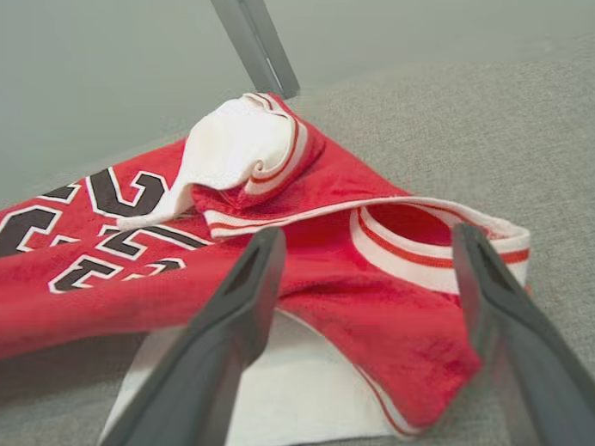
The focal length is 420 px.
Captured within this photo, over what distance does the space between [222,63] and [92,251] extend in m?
0.55

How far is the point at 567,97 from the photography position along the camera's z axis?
0.760ft

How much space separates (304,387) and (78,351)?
133 mm

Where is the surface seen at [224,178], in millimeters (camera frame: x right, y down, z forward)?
(-37, -24, 228)

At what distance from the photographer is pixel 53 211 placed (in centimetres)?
28.6

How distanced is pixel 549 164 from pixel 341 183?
0.11m

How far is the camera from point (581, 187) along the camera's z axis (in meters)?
0.18

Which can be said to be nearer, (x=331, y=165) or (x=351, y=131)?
(x=331, y=165)

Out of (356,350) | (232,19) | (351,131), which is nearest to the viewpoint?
(356,350)

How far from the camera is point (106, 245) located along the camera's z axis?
247 mm

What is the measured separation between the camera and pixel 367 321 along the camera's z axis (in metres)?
0.15

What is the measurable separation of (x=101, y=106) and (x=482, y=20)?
0.67 metres

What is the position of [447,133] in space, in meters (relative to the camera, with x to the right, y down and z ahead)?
(0.092, -0.055, 0.249)

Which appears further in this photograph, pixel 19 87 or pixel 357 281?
pixel 19 87

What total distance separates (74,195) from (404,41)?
1.846 feet

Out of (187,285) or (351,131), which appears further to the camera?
(351,131)

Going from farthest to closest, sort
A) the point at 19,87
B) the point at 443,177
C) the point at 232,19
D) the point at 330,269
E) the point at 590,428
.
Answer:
the point at 19,87 > the point at 232,19 > the point at 443,177 > the point at 330,269 > the point at 590,428

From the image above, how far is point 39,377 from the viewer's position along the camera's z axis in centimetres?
23.4

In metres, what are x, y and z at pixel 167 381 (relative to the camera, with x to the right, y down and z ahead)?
(-0.020, 0.025, 0.072)

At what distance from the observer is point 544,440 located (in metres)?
0.06

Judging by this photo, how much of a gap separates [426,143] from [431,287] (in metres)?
0.12

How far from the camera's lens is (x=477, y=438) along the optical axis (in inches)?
5.22

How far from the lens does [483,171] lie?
0.698ft
